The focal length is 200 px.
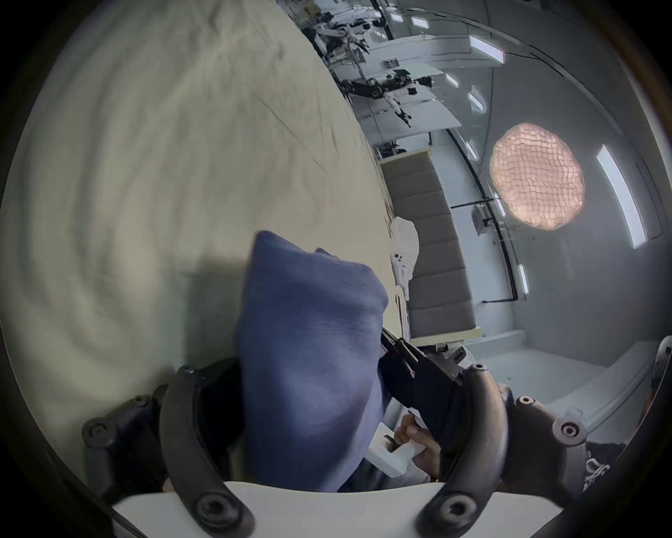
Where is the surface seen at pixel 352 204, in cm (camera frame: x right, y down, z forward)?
(3.0, -12.0, 35.1)

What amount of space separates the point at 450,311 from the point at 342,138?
0.910m

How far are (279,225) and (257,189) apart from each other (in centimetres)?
3.2

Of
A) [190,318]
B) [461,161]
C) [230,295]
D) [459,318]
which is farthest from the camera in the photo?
[461,161]

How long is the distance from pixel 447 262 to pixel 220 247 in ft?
3.482

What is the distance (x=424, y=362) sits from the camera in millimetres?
90

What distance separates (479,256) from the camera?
17.843ft

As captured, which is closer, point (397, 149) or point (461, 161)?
point (397, 149)

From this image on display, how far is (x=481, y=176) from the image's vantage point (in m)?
5.200

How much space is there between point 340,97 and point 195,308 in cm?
83.4

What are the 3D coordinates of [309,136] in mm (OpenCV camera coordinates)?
(-36, -179, 227)

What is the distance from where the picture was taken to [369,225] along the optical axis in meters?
0.463

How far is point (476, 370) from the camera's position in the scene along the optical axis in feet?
0.197

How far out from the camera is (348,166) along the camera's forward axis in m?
0.390

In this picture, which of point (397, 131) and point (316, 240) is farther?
point (397, 131)

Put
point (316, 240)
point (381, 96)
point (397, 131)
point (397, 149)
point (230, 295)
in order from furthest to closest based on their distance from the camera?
point (397, 149)
point (397, 131)
point (381, 96)
point (316, 240)
point (230, 295)

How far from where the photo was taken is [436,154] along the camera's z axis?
6.553 meters

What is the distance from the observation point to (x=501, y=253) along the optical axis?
5085 mm

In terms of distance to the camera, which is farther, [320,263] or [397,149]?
[397,149]

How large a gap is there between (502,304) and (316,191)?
7294 millimetres

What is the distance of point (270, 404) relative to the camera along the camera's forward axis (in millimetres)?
58

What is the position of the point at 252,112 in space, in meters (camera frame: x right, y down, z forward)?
(-0.070, -0.131, 0.121)

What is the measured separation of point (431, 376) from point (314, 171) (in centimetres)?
23.0
